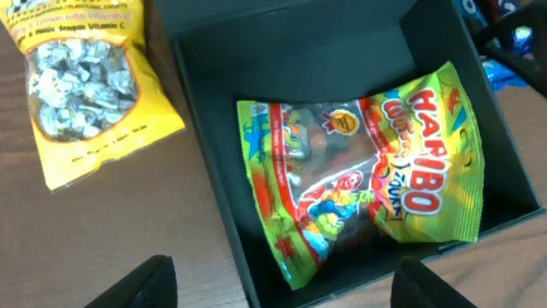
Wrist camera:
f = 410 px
(1) Compute the depth of the point at (279, 42) in camera coordinates.
Solution: Approx. 30.2 centimeters.
(2) Give me the range from the camera to the point at (358, 110).
Solution: Approx. 30.9 centimeters.
(3) I'd like to know the distance between the point at (22, 205) and the point at (422, 245).
Solution: Approx. 27.9 centimeters.
(4) Where along the depth axis is the point at (22, 205), counting from the camera?
Solution: Approx. 29.7 centimeters.
(5) If I'm looking through this camera, how far away is the point at (71, 130)?
Solution: Approx. 28.4 centimeters.
(6) Checking: how far is the point at (483, 169) from my camera right now?
Solution: Approx. 25.9 centimeters.
(7) What depth does the camera see the point at (422, 245) at?
Solution: Approx. 26.5 centimeters.
(8) Please give distance of the point at (71, 130) from the point at (483, 169).
Solution: Approx. 27.6 centimeters.
